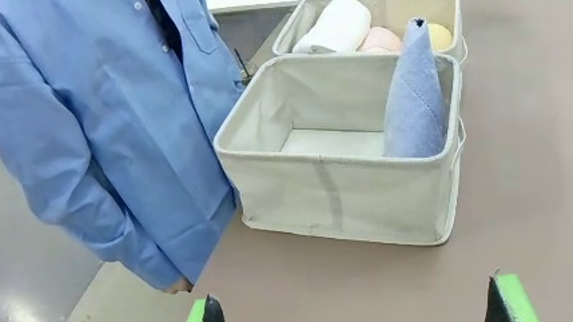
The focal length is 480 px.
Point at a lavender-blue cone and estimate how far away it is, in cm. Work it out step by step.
Pixel: (418, 94)
Edge pixels: (390, 88), (441, 88)
Span in the image = 441 - 390 = 51 px
True span ≈ 6.4 cm
Depth = focal length × true span / span in the image = 480 × 6.4 / 51 = 60.2 cm
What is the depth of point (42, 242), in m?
2.043
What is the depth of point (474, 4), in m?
1.028
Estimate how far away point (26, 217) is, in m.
2.204
